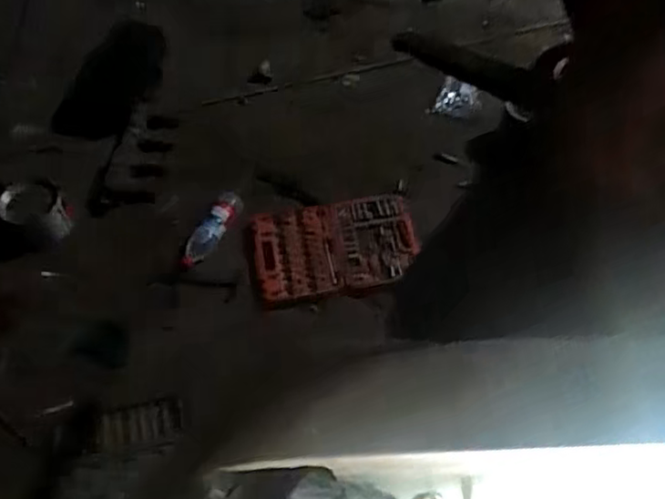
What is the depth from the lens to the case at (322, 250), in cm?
156.1
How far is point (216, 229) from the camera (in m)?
1.593
